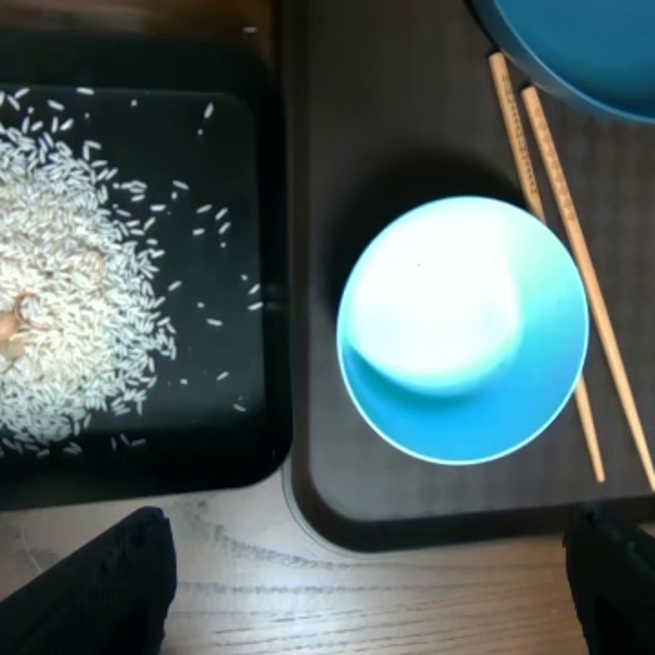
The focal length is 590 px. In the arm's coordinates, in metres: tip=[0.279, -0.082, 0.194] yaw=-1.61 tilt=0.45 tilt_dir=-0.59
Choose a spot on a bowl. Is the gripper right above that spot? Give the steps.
Bowl: at (464, 306)
Where the gripper would land: (261, 366)
Gap right in the image ~ 0.105 m
Gap up in the image ~ 0.030 m
Image right, in the arm's axes = (cos(yaw), sin(yaw)) = (cos(-1.61), sin(-1.61)) = (-0.039, -0.999)
Image up, in the arm's axes = (-sin(yaw), cos(yaw)) = (0.999, -0.039)
Move = gap right * image right + gap up * image up = 0.105 * (-0.039, -0.999) + 0.030 * (0.999, -0.039) = (0.026, -0.106) m
Target = tip + move = (0.279, -0.082) + (0.026, -0.106) = (0.305, -0.188) m
Length of the move = sqrt(0.026**2 + (-0.106)**2) = 0.109 m
Lined up (within 0.02 m)? 0.109 >= 0.02, so no
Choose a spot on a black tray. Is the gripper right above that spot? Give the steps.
Black tray: at (395, 124)
Where the gripper would land: (261, 366)
Gap right in the image ~ 0.066 m
Gap up in the image ~ 0.121 m
Image right, in the arm's axes = (cos(yaw), sin(yaw)) = (cos(-1.61), sin(-1.61)) = (-0.039, -0.999)
Image up, in the arm's axes = (-sin(yaw), cos(yaw)) = (0.999, -0.039)
Move = gap right * image right + gap up * image up = 0.066 * (-0.039, -0.999) + 0.121 * (0.999, -0.039) = (0.118, -0.071) m
Target = tip + move = (0.279, -0.082) + (0.118, -0.071) = (0.397, -0.153) m
Length of the move = sqrt(0.118**2 + (-0.071)**2) = 0.138 m
Lined up (within 0.02 m)? 0.138 >= 0.02, so no
